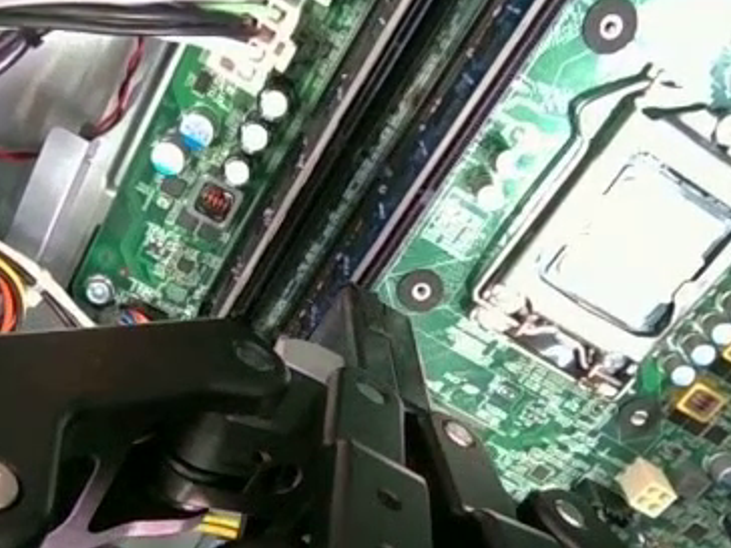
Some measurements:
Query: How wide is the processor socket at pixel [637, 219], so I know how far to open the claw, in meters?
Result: 0.053 meters.
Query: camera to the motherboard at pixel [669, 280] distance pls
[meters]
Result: 0.201 meters.
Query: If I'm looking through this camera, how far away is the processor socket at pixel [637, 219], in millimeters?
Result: 194 millimeters.
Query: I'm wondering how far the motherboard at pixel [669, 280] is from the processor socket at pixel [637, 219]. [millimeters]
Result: 19 millimeters.
